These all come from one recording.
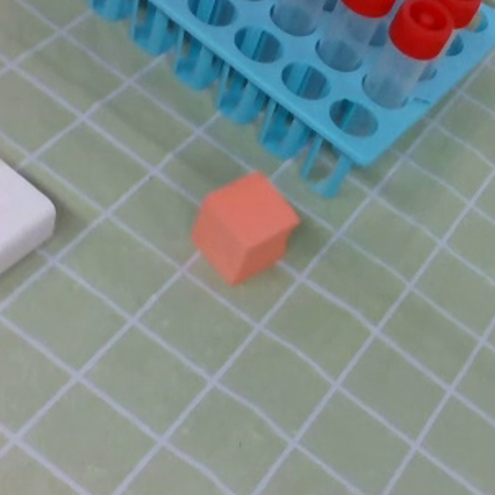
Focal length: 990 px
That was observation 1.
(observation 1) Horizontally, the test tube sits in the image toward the right.
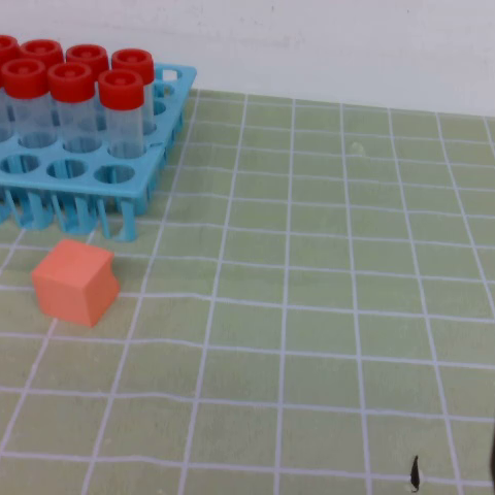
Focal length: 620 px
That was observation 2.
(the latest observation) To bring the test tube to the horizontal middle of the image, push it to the right.
